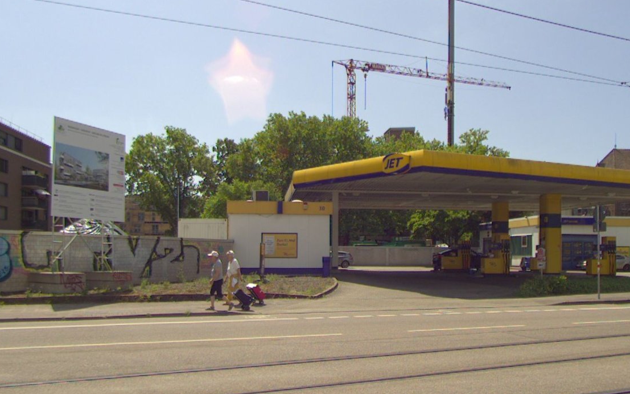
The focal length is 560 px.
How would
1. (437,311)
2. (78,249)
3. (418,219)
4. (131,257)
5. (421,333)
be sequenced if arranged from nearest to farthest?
(421,333), (437,311), (78,249), (131,257), (418,219)

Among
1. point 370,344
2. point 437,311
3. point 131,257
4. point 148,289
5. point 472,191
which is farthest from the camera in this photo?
point 472,191

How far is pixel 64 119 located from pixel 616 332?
53.3ft

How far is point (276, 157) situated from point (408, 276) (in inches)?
1673

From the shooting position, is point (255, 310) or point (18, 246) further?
point (18, 246)

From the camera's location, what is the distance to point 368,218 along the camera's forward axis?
67913mm

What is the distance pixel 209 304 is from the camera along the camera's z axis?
593 inches

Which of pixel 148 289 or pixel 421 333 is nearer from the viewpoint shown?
pixel 421 333

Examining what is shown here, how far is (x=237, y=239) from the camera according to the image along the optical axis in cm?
2786

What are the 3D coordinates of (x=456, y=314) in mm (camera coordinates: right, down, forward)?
(3358, 2688, 13275)

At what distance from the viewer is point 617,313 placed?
13.5 meters

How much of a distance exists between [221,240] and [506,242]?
16725 mm

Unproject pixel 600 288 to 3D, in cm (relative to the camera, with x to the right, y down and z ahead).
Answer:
(1135, 352, 2234)

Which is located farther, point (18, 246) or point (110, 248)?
point (110, 248)

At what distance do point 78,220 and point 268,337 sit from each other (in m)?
12.3

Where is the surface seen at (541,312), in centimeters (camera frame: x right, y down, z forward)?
(544, 269, 1346)

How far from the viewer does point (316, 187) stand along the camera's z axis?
3401cm

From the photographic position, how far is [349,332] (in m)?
9.81

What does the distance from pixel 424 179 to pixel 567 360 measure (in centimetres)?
2274

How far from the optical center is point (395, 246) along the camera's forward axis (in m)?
60.4

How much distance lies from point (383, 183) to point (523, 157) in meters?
7.91

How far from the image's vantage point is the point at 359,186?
105ft

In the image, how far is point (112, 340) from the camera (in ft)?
28.3
